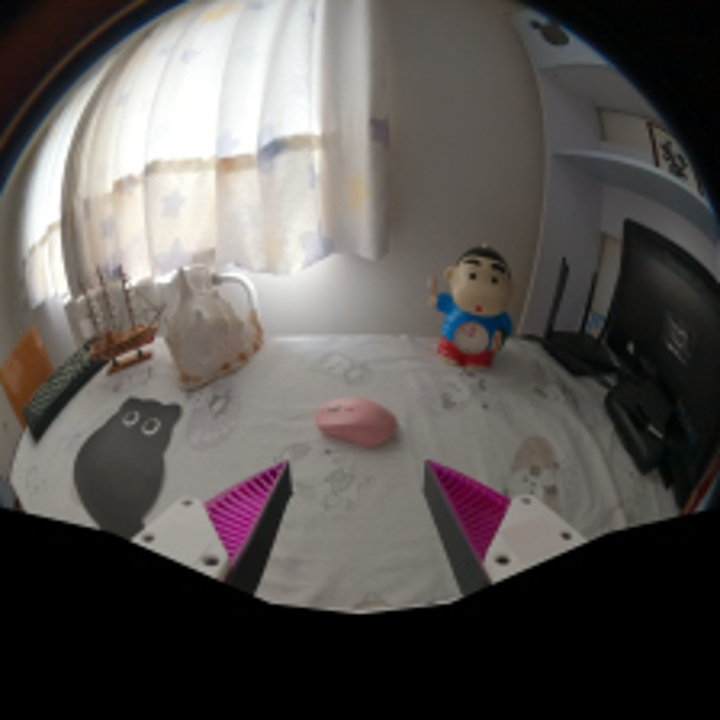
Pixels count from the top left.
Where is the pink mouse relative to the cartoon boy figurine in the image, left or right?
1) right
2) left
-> 2)
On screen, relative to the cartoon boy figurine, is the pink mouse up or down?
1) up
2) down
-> 2)
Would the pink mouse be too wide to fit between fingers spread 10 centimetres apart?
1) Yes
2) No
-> 2)
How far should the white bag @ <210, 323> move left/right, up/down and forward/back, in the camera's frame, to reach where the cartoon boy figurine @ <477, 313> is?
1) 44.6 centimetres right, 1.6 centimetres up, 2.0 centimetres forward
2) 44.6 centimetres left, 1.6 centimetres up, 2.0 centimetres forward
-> 1)
